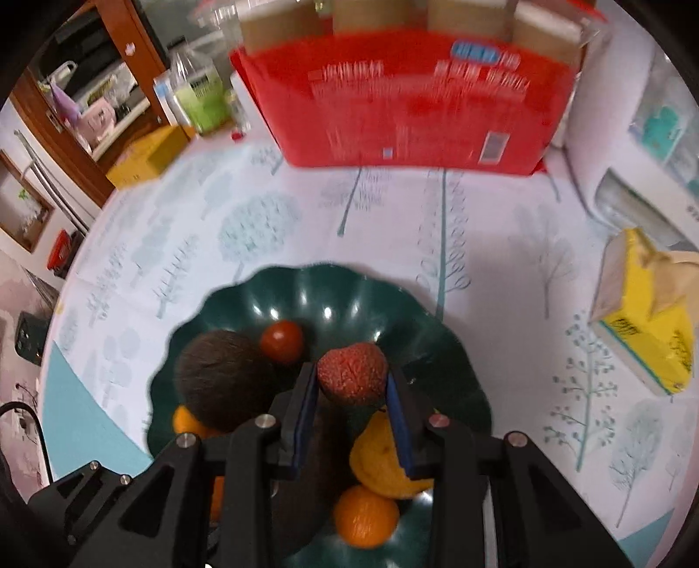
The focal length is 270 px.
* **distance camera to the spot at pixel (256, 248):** 22.3 centimeters
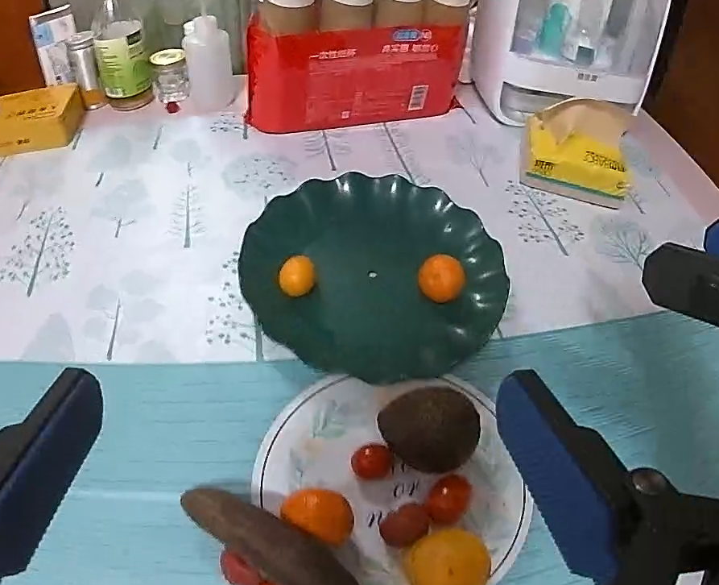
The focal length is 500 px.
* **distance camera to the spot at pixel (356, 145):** 58.8 centimeters
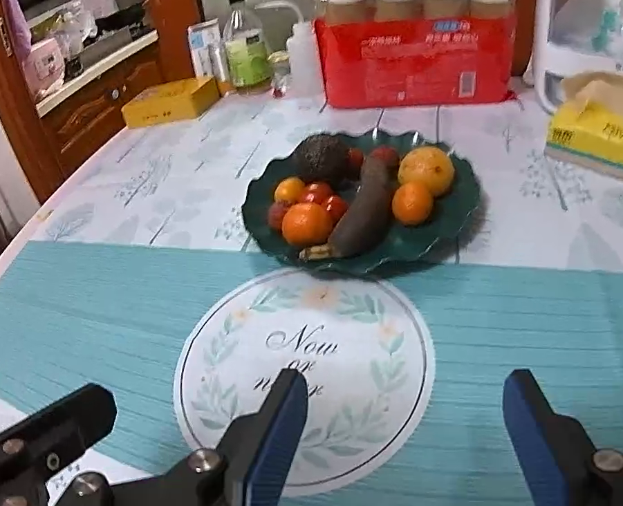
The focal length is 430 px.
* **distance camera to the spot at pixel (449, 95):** 57.6 centimeters
